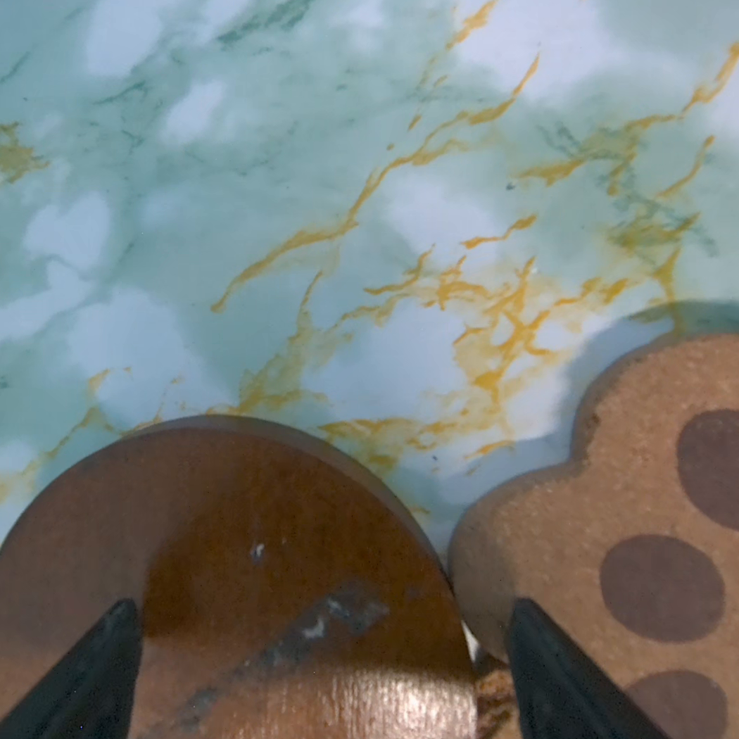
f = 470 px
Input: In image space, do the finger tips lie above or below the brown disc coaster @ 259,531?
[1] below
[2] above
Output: [1]
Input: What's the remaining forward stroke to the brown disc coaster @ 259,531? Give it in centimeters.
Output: 0.9 cm
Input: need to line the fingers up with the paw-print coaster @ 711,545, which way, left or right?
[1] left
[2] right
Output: [2]
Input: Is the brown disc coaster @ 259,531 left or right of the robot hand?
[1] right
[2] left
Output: [2]
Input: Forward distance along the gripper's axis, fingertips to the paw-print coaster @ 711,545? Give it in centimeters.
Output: 0.6 cm
